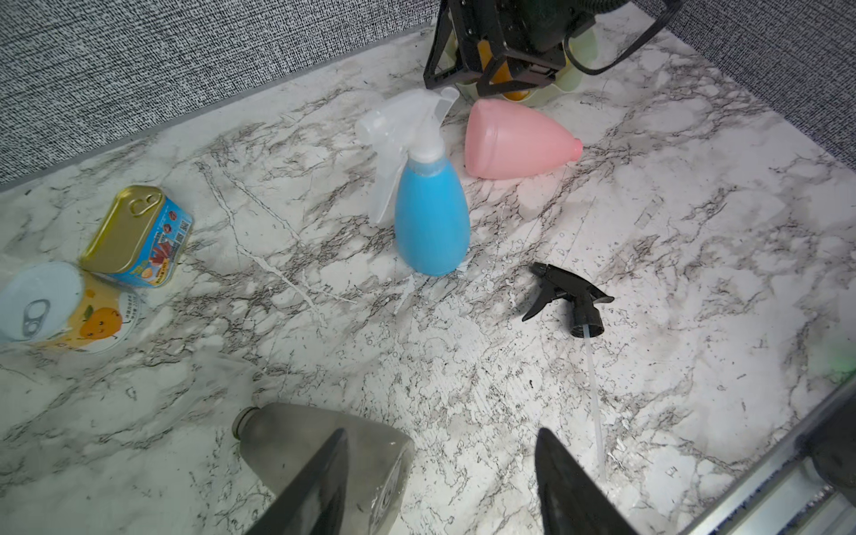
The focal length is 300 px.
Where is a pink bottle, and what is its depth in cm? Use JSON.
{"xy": [513, 139], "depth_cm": 34.3}
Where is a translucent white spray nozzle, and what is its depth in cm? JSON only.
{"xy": [402, 121], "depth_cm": 18.5}
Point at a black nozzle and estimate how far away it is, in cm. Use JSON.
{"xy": [569, 297], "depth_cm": 32.2}
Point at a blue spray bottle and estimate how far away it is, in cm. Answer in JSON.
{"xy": [431, 221], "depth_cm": 26.1}
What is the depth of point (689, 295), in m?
0.335
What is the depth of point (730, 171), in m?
0.395
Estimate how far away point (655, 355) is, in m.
0.311
